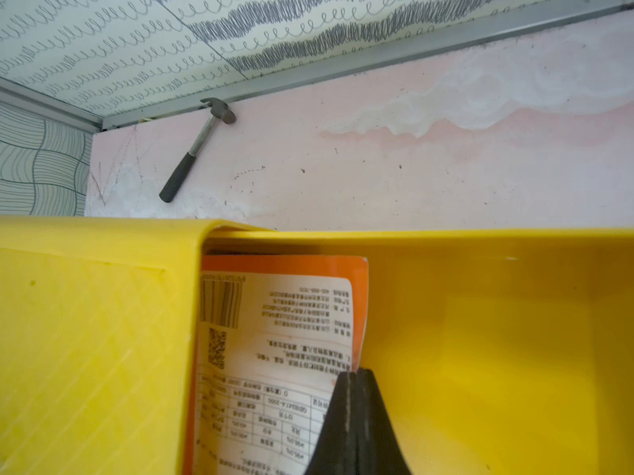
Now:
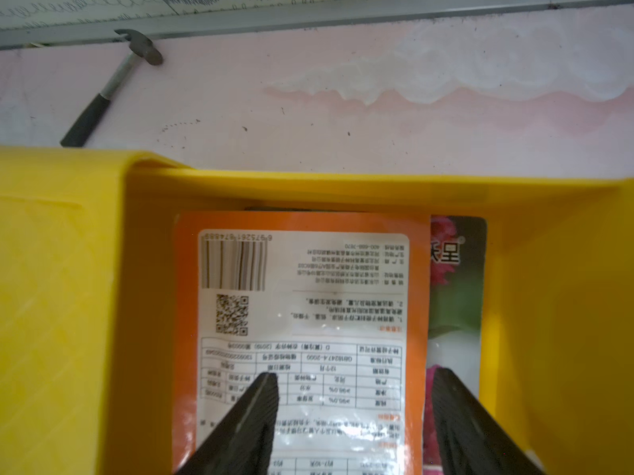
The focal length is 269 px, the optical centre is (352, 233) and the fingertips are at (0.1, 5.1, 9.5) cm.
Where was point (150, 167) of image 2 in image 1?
[221, 231]
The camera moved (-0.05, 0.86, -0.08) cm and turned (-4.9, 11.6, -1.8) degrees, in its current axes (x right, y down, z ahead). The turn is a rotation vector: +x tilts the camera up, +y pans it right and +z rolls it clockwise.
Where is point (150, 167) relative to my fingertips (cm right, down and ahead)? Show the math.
Match in image 1: (221, 231)
Lens distortion: small, but non-square pixels can throw off triangulation
Estimated depth ~ 7.5 cm
Right of the camera ~ -5.7 cm
Down from the camera ~ -1.7 cm
Offset = (right, down, depth) - fingertips = (-5.7, -1.7, 7.5) - (0.1, 5.1, 9.5) = (-5.8, -6.8, -2.0) cm
Between the fingers? no
